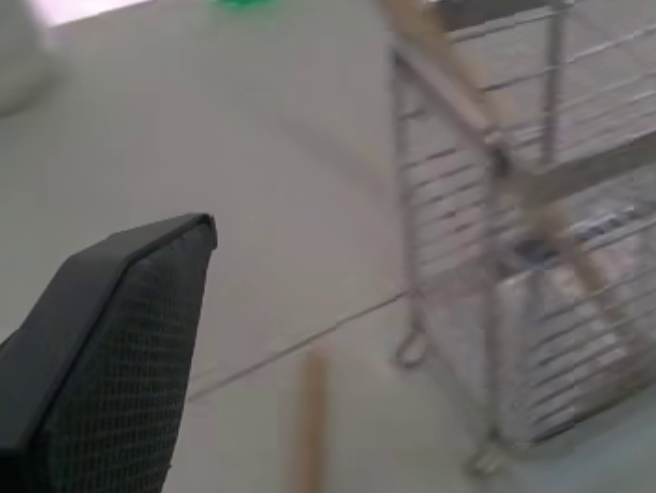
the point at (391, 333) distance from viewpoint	0.31 m
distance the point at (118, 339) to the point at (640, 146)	0.14 m
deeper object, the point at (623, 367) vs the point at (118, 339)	the point at (623, 367)
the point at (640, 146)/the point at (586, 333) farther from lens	the point at (586, 333)
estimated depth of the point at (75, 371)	0.07 m
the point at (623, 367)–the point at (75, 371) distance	0.24 m
